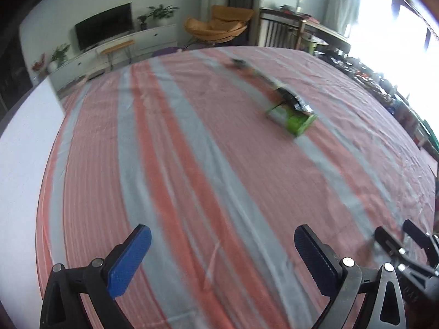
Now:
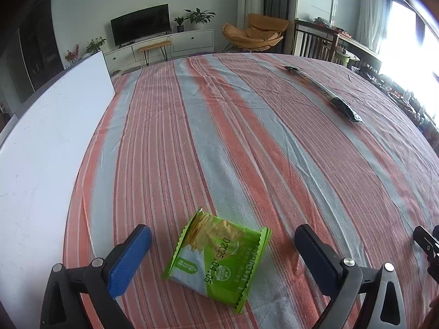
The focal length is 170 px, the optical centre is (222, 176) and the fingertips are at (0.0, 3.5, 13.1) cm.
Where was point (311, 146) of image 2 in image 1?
[236, 152]
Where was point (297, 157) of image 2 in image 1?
[215, 168]
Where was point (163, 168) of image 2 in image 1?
[94, 192]
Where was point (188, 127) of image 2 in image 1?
[116, 147]
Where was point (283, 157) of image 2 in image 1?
[199, 170]
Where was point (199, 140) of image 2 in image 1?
[123, 160]
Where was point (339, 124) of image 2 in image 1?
[280, 120]
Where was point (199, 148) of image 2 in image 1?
[122, 169]
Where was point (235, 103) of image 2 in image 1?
[163, 113]
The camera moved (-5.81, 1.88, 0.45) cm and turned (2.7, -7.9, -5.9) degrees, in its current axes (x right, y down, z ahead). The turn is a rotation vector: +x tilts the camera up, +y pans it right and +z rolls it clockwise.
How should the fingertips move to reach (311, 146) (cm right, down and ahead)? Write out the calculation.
Match in image 1: (236, 152)
Lens distortion: too large to triangulate
Depth: about 16.4 cm
Right of the camera: about 9.7 cm
Down from the camera: about -3.3 cm
From the fingertips = (right, down, depth) - fingertips = (9.7, -3.3, 16.4) - (0.0, 3.5, 13.1) = (9.7, -6.8, 3.3) cm
Between the fingers? no
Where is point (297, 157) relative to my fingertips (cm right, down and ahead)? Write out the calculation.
Match in image 1: (215, 168)
Lens distortion: too large to triangulate
Depth: about 15.4 cm
Right of the camera: about 7.4 cm
Down from the camera: about -1.9 cm
From the fingertips = (right, down, depth) - fingertips = (7.4, -1.9, 15.4) - (0.0, 3.5, 13.1) = (7.4, -5.4, 2.3) cm
Between the fingers? no
